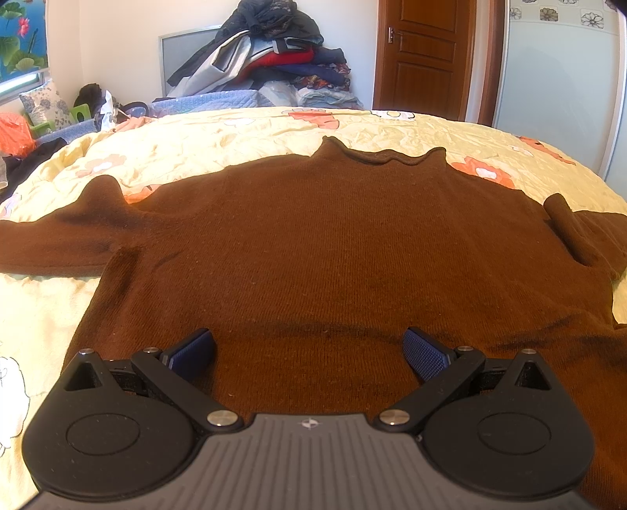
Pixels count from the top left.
Operator: Report the point-to-point distance between the surface at (362, 35) and the surface at (319, 58). [cm] Just the number.
Robot: 55.7
Operator: Less than 100 cm from the camera: is that where the surface at (285, 110) is? Answer yes or no.
Robot: Yes
Operator: I want to know how far the surface at (509, 65) is from the camera. [cm] Just the number.
Robot: 93.8
Operator: camera to the surface at (83, 164) distance pls
[cm] Just the number.
Robot: 37.1
Operator: what's the real distance the surface at (83, 164) to the surface at (509, 65)
[cm] Just the number.
Robot: 168.3
